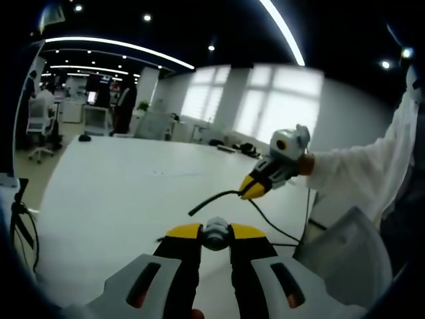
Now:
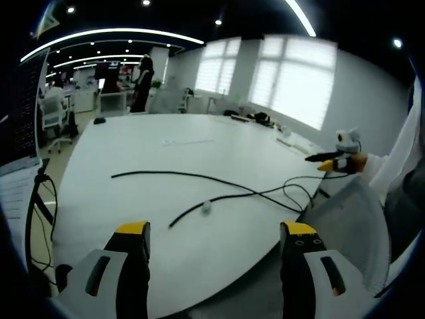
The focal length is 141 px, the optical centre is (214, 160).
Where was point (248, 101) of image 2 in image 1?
[233, 130]
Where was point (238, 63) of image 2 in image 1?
[225, 91]
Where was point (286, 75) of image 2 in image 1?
[272, 104]
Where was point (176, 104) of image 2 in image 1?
[162, 128]
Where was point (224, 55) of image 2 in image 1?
[212, 82]
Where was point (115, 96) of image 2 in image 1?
[101, 111]
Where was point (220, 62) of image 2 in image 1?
[208, 89]
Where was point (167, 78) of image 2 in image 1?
[154, 101]
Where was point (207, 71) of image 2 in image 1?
[194, 97]
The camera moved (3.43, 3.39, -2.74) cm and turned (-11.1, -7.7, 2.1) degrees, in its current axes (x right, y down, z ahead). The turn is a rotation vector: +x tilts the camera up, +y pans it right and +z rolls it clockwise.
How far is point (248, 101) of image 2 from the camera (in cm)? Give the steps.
Same point in image 1: (233, 130)
Lens distortion: too large to triangulate
Depth: about 282.2 cm
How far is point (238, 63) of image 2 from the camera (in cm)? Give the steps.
Same point in image 1: (225, 91)
Lens distortion: too large to triangulate
Depth: about 275.5 cm
